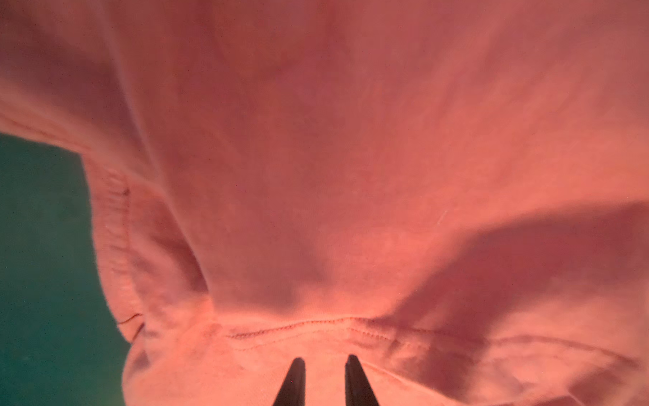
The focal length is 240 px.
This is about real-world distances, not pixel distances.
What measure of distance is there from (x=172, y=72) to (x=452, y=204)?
0.315ft

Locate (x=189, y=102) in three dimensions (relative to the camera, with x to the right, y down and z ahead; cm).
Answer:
(-4.0, -2.8, 7.3)

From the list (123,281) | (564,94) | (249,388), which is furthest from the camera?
(249,388)

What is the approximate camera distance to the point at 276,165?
0.081 metres

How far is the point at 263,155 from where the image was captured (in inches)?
3.15

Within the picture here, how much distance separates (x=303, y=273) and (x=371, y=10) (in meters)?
0.083

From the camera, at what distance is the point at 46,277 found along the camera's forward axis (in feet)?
0.381

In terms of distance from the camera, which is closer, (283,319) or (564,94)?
(564,94)

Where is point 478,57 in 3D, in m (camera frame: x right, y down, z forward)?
(0.040, -0.035, 0.066)

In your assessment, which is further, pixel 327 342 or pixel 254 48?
pixel 327 342

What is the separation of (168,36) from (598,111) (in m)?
0.118

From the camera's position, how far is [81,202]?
0.100 m

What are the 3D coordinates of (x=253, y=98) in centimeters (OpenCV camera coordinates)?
(-2.1, -2.9, 7.3)

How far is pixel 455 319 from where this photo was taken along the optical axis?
102mm

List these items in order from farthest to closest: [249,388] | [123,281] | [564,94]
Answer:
1. [249,388]
2. [123,281]
3. [564,94]

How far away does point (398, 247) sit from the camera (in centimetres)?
9.5

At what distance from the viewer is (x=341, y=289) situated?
10.3 cm

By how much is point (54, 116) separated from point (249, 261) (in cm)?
7.2

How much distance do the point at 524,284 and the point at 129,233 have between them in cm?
15.4

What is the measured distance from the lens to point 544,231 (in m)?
0.084

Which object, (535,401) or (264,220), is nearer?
(264,220)

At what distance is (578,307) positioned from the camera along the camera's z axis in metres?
0.086

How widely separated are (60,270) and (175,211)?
0.086 metres
